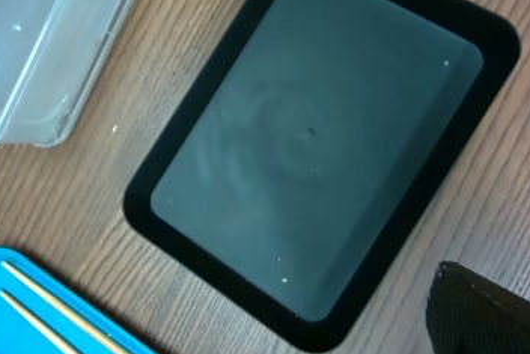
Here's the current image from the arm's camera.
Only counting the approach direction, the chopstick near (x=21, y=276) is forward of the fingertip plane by 246 millimeters.
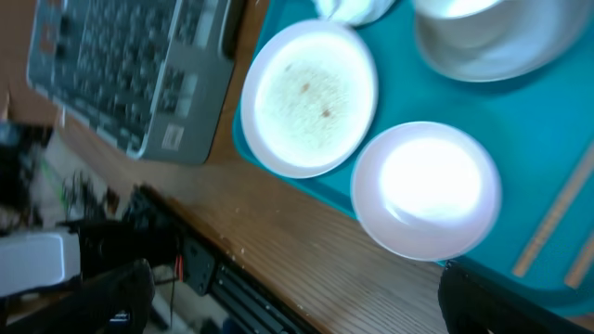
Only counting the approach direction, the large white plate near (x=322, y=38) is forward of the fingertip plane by 315 millimeters.
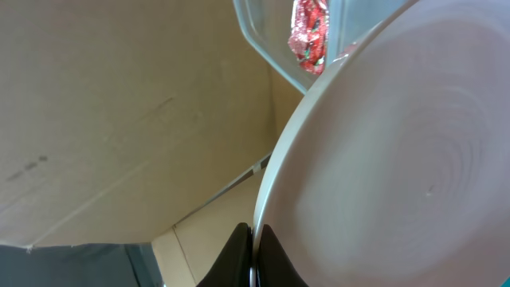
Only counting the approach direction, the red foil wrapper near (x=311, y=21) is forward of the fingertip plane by 236 millimeters.
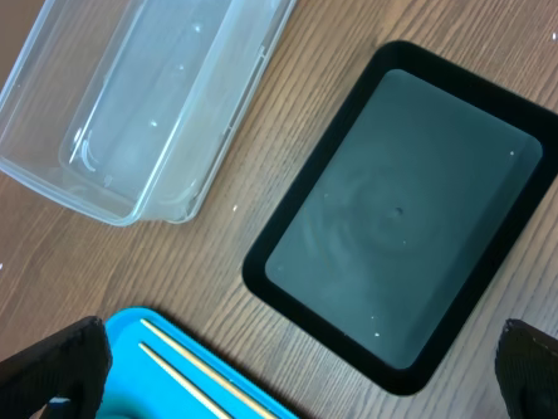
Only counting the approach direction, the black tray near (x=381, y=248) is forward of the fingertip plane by 257 millimeters.
